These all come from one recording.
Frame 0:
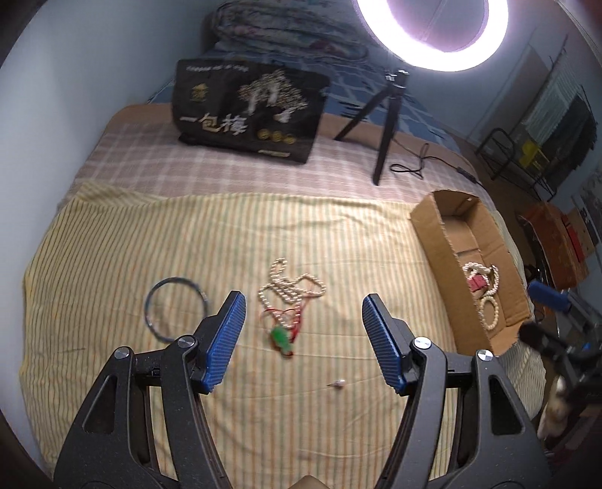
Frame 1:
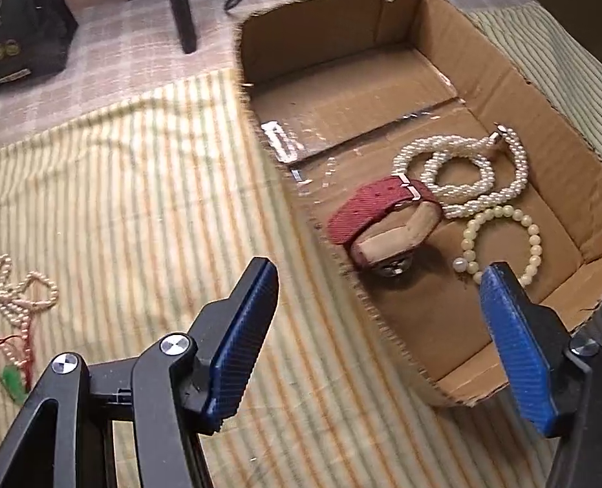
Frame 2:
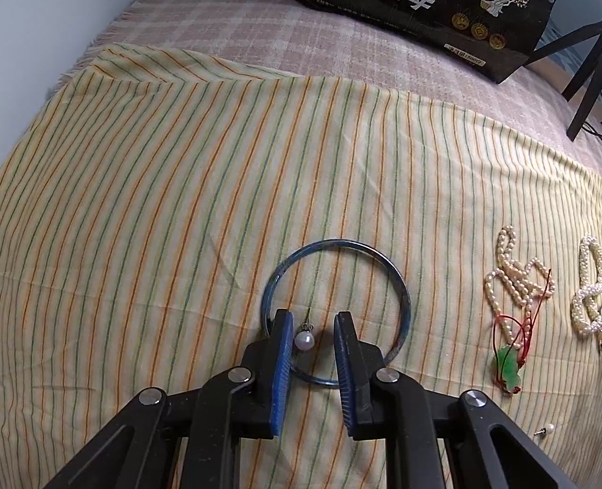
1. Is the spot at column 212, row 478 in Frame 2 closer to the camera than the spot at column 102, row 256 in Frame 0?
yes
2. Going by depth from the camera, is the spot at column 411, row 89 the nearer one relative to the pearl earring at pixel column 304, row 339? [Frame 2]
no
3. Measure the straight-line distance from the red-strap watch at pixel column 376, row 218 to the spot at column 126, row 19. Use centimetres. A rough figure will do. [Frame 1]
about 33cm
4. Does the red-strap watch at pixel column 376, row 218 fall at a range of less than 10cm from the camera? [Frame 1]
no
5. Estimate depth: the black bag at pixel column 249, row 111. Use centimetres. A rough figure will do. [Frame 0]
about 30cm
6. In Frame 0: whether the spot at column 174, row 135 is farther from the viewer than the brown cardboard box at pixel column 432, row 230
yes
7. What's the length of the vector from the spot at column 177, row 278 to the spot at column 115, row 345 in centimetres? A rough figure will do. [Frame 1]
about 6cm
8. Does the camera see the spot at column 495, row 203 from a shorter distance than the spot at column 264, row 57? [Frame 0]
no
